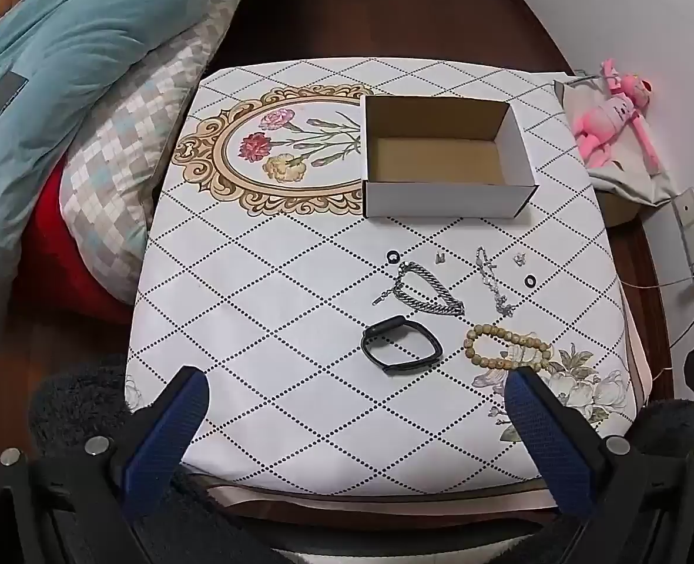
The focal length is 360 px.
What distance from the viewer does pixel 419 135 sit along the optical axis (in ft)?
1.356

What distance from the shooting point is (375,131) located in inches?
16.03

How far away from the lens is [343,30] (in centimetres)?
113.7

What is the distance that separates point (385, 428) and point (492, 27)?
1.561 m

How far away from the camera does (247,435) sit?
0.320 meters

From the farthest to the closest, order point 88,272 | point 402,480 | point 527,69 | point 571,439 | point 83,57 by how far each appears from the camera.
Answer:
point 527,69 > point 88,272 > point 83,57 > point 402,480 > point 571,439

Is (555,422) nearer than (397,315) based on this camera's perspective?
Yes

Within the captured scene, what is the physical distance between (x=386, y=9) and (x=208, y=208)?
4.424 ft

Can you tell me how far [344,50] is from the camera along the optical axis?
3.595ft

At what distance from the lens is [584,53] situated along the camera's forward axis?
83.9 cm

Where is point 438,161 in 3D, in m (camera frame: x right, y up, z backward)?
(0.110, 0.143, -0.405)

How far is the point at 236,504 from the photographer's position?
0.316 metres

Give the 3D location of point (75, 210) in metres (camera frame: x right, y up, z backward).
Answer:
(-0.362, 0.090, -0.374)

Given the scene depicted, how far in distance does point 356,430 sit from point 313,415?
0.141ft

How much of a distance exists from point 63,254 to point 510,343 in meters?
0.597

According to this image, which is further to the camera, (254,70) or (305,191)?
(254,70)

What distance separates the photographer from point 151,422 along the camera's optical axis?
0.254 ft

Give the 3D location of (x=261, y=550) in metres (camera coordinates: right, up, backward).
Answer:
(-0.081, -0.253, -0.263)

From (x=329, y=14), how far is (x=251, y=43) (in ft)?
1.144

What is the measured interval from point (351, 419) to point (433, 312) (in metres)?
0.132

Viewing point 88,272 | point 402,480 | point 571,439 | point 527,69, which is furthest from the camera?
point 527,69

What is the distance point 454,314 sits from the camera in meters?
0.349

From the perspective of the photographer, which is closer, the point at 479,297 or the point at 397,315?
the point at 397,315
